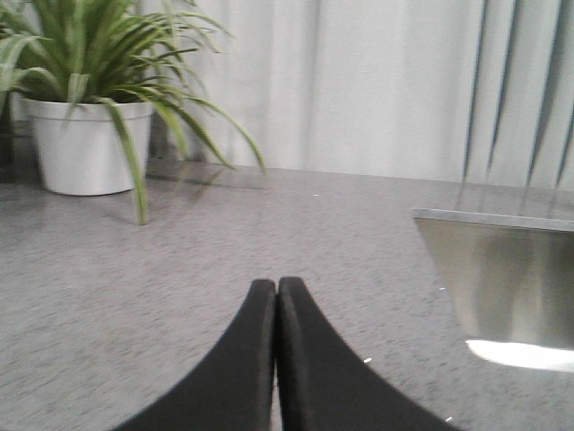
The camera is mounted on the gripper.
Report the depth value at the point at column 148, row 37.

23.6 inches

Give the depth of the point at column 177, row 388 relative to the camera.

2.7 inches

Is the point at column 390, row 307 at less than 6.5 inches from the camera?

no

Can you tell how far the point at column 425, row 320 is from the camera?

14.1 inches

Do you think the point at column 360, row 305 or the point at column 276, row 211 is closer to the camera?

the point at column 360, row 305

